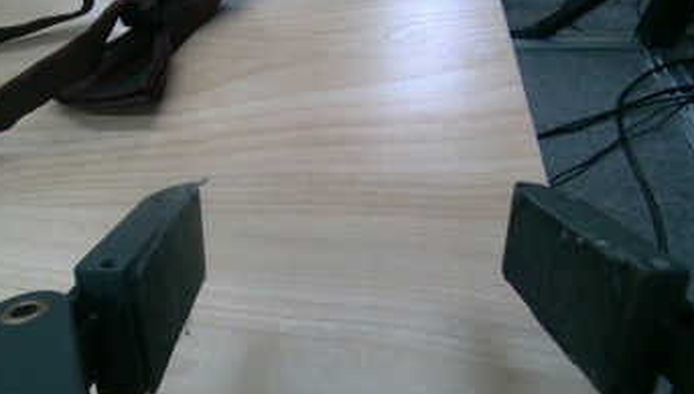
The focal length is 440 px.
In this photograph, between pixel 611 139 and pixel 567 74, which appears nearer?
pixel 611 139

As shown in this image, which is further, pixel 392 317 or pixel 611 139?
pixel 611 139

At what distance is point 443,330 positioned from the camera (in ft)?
0.39

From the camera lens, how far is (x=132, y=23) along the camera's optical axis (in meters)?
0.18

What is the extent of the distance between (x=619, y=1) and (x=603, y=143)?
1.948ft

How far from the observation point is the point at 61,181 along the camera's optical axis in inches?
6.30

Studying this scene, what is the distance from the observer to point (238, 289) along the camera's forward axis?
130 millimetres

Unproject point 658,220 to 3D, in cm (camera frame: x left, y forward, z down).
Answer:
(-64.3, 95.1, 4.8)

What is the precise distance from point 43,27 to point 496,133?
0.24 meters

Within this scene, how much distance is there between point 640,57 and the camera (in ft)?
4.15

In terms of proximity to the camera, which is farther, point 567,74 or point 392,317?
point 567,74

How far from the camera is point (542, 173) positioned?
151mm

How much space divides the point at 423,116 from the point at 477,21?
70 millimetres

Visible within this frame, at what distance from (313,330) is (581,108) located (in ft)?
4.05

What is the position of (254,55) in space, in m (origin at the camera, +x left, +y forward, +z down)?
(0.043, 0.201, -0.066)

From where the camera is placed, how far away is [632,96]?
1.17m

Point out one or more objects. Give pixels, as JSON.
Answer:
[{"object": "bow tie", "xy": [155, 27]}]

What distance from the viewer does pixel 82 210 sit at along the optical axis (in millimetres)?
151
